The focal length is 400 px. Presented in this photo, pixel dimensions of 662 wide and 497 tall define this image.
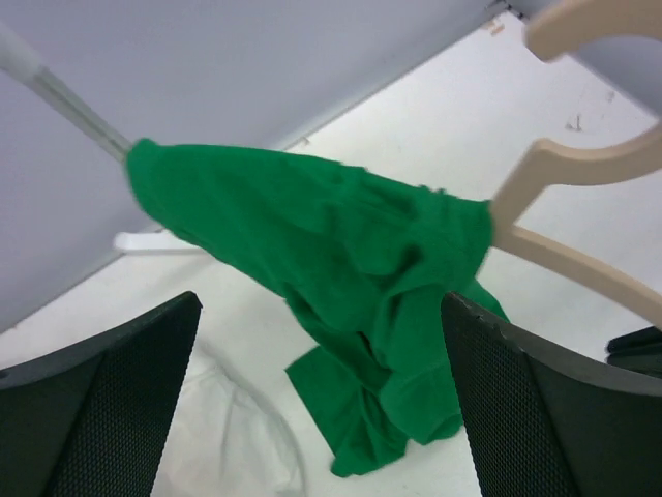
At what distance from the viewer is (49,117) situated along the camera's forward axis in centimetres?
47.2

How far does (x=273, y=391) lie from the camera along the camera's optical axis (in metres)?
0.549

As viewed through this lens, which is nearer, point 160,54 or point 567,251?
point 567,251

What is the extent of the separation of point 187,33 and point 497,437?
0.547 meters

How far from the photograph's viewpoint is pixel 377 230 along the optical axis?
0.197 m

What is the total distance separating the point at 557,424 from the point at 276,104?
0.654 m

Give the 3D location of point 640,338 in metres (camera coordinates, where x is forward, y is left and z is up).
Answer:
(0.245, -0.186, -0.053)

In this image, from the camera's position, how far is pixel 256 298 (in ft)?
1.977

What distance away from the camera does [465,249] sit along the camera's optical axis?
0.668 feet

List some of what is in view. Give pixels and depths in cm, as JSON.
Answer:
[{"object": "t-shirt", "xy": [341, 249], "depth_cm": 20.2}]

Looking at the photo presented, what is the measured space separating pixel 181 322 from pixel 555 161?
159 mm

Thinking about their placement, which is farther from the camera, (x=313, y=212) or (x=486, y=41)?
(x=486, y=41)

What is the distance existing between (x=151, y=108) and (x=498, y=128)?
1.704ft

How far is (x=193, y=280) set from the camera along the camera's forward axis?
24.81 inches

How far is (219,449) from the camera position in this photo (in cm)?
48.6

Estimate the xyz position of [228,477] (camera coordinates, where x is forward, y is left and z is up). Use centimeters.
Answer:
(48.2, 13.2, -27.2)

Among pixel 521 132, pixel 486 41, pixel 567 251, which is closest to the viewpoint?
pixel 567 251

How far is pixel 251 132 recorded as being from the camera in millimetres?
670
